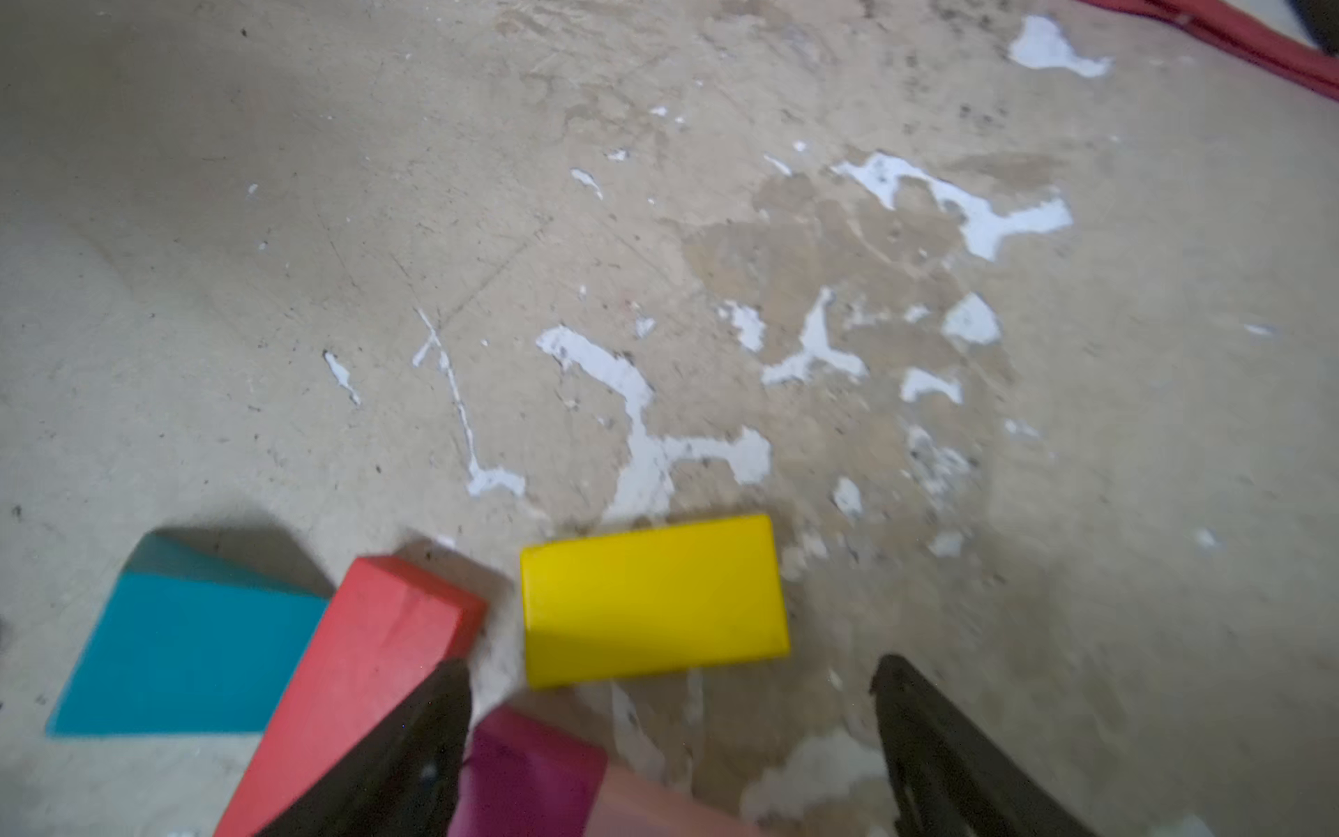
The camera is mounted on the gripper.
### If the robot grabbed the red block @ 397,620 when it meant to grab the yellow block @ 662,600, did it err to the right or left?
Left

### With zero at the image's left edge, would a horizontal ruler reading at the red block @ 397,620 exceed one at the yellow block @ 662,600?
No

